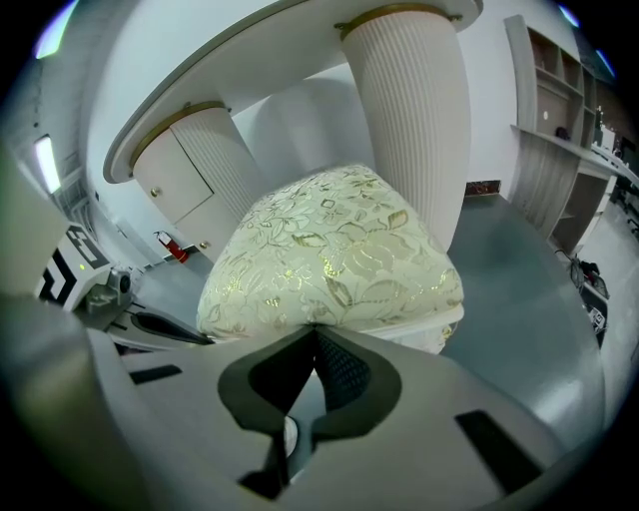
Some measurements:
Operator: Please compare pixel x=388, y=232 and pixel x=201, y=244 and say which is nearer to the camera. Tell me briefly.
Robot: Pixel x=388, y=232 sits closer.
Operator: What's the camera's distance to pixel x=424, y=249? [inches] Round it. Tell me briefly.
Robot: Pixel x=424, y=249 sits about 4 inches away.
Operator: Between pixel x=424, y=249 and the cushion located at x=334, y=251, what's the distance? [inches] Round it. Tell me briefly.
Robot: About 3 inches apart.
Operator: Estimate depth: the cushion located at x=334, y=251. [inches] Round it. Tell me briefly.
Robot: Maybe 5 inches.
